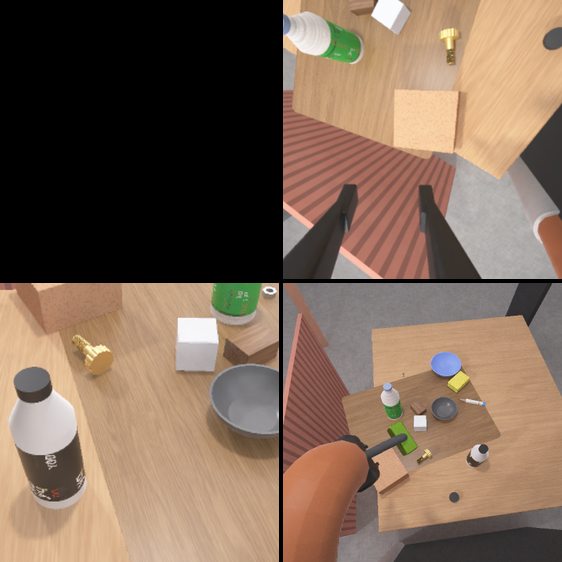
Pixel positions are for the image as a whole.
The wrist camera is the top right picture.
Operator: How far apart are the jaw tips and the cap in centimeters? Answer in a sentence.
Robot: From the fingertips, the distance to the cap comes to 42.3 centimetres.
Operator: how far do my fingers have to go to hit the bottle, each way
(Unit: centimeters) Answer in a sentence.
Robot: Getting the fingertips onto the bottle requires moving 14.1 centimetres left, 10.5 centimetres up and 29.3 centimetres forward.
Operator: For alignment with the bolt, is a left correction of the hand required? Return a boolean.
Robot: False
Operator: how far r the fingers from the block seen at (391, 14)
(Unit: centimeters) Answer in a sentence.
Robot: The distance from the fingertips to the block seen at (391, 14) is 39.9 centimetres.
Operator: What advance is still needed to bring the fingertips level with the bolt in centimeters? Answer in a sentence.
Robot: Counting only the direction the gripper points, the bolt is ahead of the jaw tips by 34.9 centimetres.
